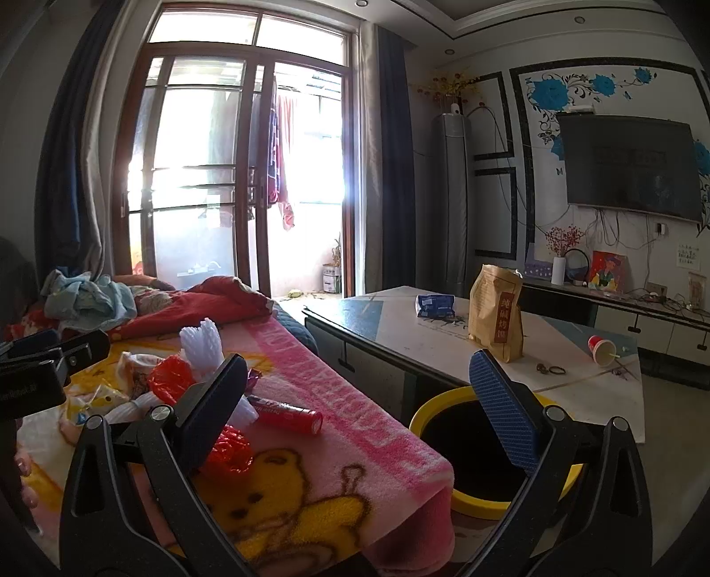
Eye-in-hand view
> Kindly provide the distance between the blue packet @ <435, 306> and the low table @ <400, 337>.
0.274 m
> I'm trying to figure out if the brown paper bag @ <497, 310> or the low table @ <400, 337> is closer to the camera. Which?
the brown paper bag
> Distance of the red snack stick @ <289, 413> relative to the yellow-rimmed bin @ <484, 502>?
0.241 m
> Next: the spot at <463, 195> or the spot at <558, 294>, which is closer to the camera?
the spot at <558, 294>
